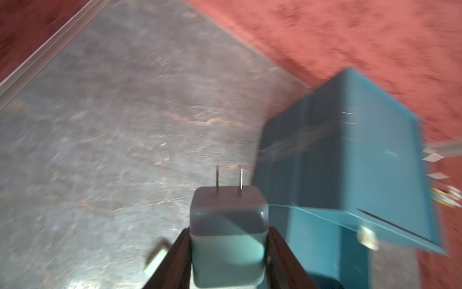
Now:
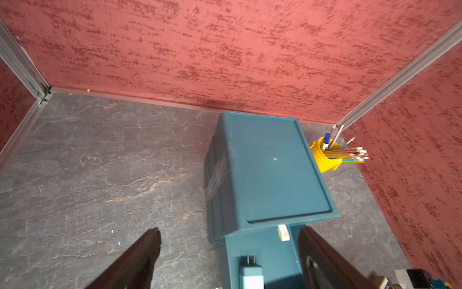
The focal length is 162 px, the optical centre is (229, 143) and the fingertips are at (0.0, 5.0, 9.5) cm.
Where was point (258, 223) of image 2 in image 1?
[365, 214]
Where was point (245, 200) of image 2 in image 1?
[355, 181]
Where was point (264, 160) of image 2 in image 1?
[381, 149]
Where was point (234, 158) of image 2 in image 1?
[355, 127]
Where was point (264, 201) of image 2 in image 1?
[370, 193]
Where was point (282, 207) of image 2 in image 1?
[385, 210]
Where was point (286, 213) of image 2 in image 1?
[388, 218]
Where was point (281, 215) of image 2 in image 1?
[384, 218]
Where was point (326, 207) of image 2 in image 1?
[429, 236]
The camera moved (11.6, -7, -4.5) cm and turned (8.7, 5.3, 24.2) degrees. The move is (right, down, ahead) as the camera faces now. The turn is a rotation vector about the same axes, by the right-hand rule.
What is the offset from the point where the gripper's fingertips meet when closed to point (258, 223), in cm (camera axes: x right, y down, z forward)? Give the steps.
In image 1: (365, 214)
Lens distortion: small
Corrected for the turn = (365, 214) rotated by (-8.7, -5.3, -24.2) degrees = (368, 178)
Disparity in x = 368 - 258 = 110 px
Pixels from centre = 368 - 229 = 139 px
Depth = (focal length × move right - pixels from centre × move ahead) / disparity = (162 × 11.6 - 139 × (-4.5)) / 110 = (1879.2 - (-625.5)) / 110 = 2504.7 / 110 = 22.8 cm
Right of the camera ≈ 4.1 cm
Down from the camera ≈ 10.5 cm
From the fingertips = (right, down, depth) - fingertips = (4.1, 10.5, 22.8) - (0.0, 5.0, 9.5) = (4.1, 5.5, 13.3) cm
Would closing now pinch that exact spot? no
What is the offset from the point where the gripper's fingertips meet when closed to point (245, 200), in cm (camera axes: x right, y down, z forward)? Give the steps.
In image 1: (355, 181)
Lens distortion: small
Corrected for the turn = (355, 181) rotated by (-8.7, -5.3, -24.2) degrees = (344, 153)
Disparity in x = 344 - 245 = 99 px
Pixels from centre = 344 - 229 = 115 px
Depth = (focal length × move right - pixels from centre × move ahead) / disparity = (162 × 11.6 - 115 × (-4.5)) / 99 = (1879.2 - (-517.5)) / 99 = 2396.7 / 99 = 24.2 cm
Right of the camera ≈ 2.4 cm
Down from the camera ≈ 8.0 cm
From the fingertips = (right, down, depth) - fingertips = (2.4, 8.0, 24.2) - (0.0, 5.0, 9.5) = (2.4, 3.0, 14.7) cm
Would closing now pinch that exact spot? no
